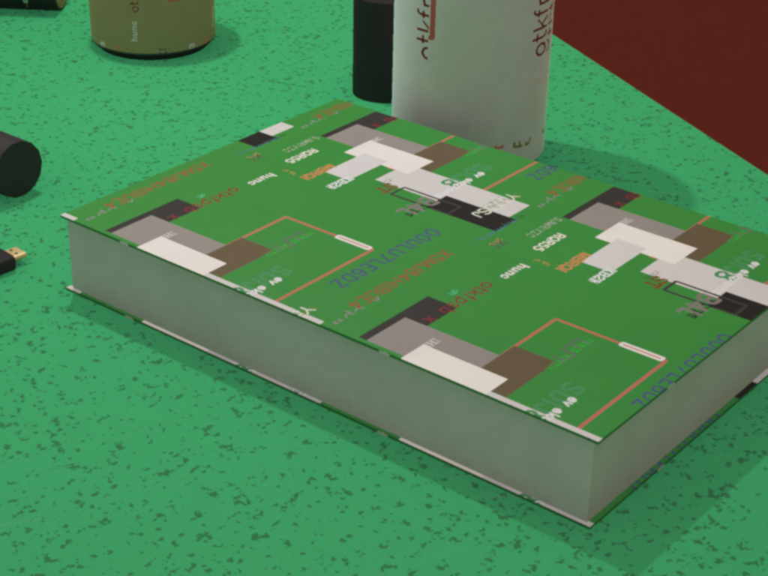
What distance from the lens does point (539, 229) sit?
57.9 cm

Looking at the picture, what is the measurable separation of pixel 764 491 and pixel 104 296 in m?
0.250

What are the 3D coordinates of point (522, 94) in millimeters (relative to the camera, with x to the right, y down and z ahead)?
(59, -83, 678)

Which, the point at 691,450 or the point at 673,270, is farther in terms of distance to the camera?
the point at 673,270

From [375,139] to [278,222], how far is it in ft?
0.288

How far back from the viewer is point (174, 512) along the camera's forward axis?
0.474 meters

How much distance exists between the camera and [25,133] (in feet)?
2.401

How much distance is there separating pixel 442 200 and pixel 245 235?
0.080m

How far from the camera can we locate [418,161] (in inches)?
24.92

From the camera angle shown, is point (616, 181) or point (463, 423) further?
point (616, 181)

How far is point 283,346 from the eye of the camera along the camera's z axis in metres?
0.532

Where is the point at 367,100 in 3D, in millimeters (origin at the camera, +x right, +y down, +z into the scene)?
(-8, -92, 777)

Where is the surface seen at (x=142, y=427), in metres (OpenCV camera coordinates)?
(-0.079, 0.046, 0.514)

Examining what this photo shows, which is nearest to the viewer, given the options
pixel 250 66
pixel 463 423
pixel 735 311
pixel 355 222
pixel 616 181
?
pixel 463 423

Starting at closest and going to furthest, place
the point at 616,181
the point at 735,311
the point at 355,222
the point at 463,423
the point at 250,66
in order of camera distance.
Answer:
the point at 463,423, the point at 735,311, the point at 355,222, the point at 616,181, the point at 250,66

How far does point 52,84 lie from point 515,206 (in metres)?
0.297

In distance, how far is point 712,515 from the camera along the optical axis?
478 mm

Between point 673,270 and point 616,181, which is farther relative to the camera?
point 616,181

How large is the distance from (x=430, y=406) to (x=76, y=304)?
161 millimetres

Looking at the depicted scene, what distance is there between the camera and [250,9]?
901mm

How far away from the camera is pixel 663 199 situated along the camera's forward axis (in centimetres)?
68.1

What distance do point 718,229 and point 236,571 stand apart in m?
0.235

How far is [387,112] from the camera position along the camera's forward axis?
765 millimetres
